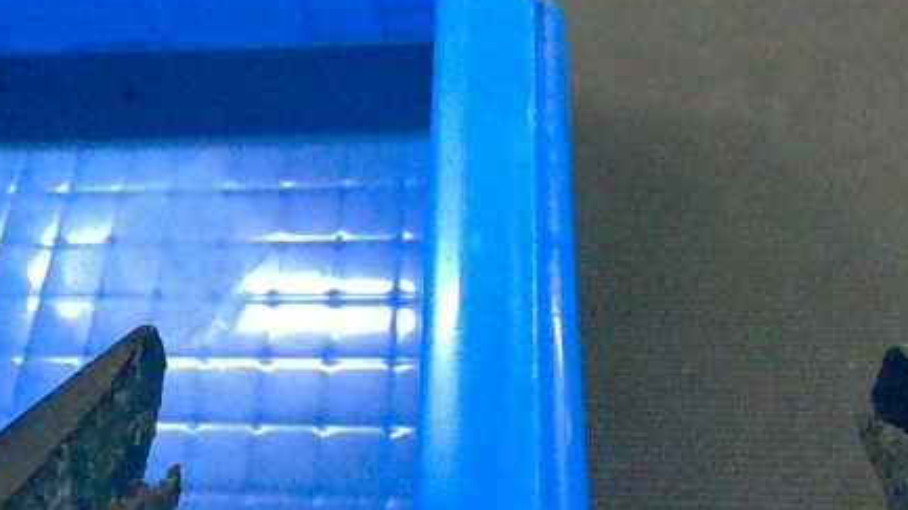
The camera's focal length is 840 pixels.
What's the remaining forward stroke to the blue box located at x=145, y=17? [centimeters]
23.6
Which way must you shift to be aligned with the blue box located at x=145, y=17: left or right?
left
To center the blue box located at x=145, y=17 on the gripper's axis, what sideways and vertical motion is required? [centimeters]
left by 12.4, then down by 4.7
